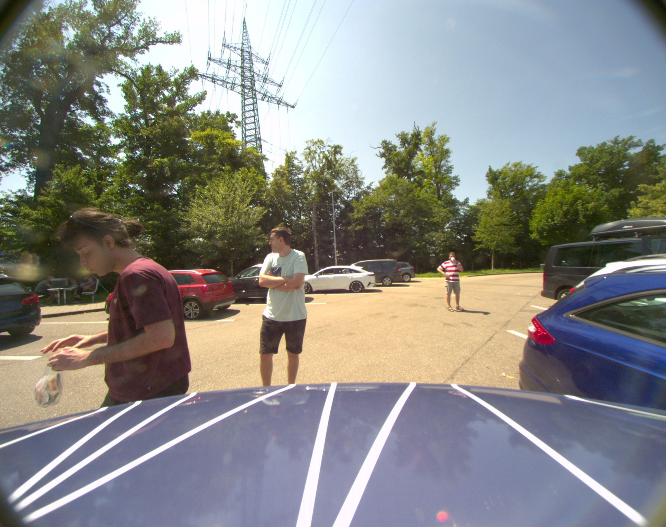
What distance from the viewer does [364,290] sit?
38.8 ft

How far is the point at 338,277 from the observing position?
12.0 meters

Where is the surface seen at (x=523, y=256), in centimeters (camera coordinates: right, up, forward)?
(2901, 151, 3580)

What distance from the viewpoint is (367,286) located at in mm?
11917

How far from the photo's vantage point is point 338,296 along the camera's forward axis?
39.1 ft

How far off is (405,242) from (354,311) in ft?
64.5

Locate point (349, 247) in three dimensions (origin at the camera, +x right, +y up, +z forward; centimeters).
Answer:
(178, 217, 2795)

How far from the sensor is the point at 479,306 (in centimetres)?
828

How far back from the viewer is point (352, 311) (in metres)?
8.10

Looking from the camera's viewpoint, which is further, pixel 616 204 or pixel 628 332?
pixel 616 204

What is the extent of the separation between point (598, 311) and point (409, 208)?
90.8 ft

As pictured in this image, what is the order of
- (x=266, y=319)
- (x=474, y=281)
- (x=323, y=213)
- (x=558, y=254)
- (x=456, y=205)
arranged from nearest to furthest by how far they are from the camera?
1. (x=266, y=319)
2. (x=558, y=254)
3. (x=474, y=281)
4. (x=323, y=213)
5. (x=456, y=205)

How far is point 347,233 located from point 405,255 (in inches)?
320

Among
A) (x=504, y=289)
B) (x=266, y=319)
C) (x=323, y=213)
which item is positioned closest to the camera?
(x=266, y=319)

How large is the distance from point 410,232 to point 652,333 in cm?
3187

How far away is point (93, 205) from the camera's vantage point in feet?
40.7

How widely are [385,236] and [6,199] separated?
3343 centimetres

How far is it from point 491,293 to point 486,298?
1.99 meters

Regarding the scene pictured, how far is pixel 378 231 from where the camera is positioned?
89.1 feet

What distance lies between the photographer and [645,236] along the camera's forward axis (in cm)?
524

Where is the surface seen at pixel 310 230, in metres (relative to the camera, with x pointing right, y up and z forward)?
(-2.84, 4.25, 27.90)

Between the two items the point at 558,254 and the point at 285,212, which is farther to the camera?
the point at 285,212

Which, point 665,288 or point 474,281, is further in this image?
point 474,281
